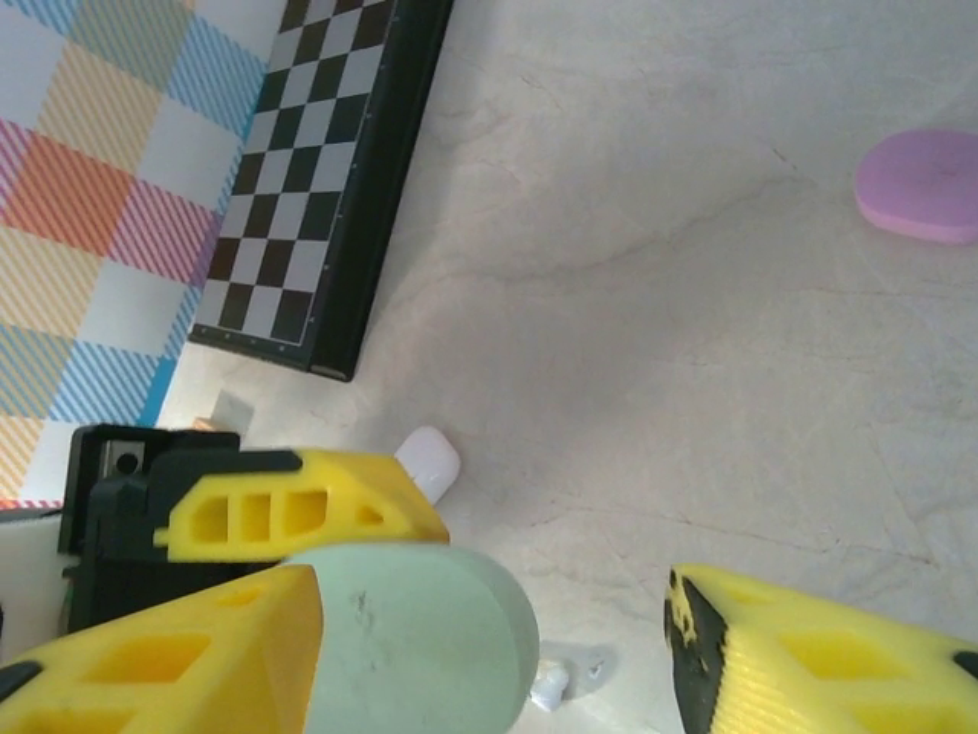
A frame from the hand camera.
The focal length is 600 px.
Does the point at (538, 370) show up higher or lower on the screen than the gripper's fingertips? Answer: The point at (538, 370) is higher in the picture.
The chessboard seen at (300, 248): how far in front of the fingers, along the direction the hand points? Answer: About 38.9 cm, forward only.
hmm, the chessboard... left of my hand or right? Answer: For the chessboard, it's left.
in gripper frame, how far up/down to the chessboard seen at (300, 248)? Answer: Go 4.9 cm down.
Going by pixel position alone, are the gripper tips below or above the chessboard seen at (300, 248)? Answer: In the photo, the gripper tips are below the chessboard seen at (300, 248).
